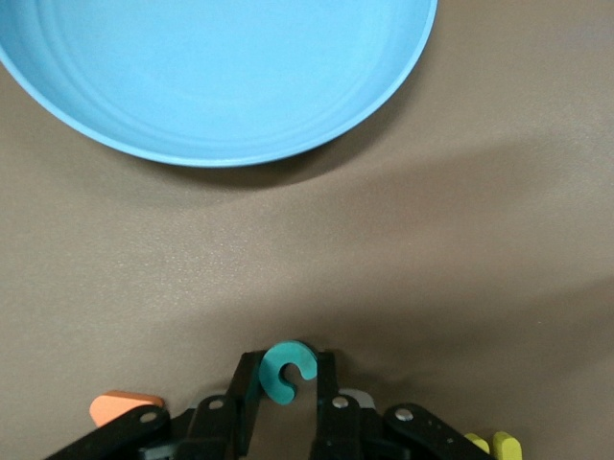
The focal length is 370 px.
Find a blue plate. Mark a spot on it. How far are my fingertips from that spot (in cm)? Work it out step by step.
Where the fingertips would meet: pixel (286, 374), depth ~ 16.4 cm
Blue plate: pixel (177, 81), depth ~ 17.0 cm
Forward = object depth - fingertip depth = 17.0 - 16.4 = 0.6 cm
Right of the fingertips ~ -5.1 cm
Down from the fingertips ~ -13.3 cm
Distance = sqrt(forward**2 + right**2 + down**2) = sqrt(0.6**2 + (-5.1)**2 + (-13.3)**2) = 14.3 cm
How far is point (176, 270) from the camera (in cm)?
16.2
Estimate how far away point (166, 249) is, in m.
0.163
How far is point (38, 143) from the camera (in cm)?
16.6
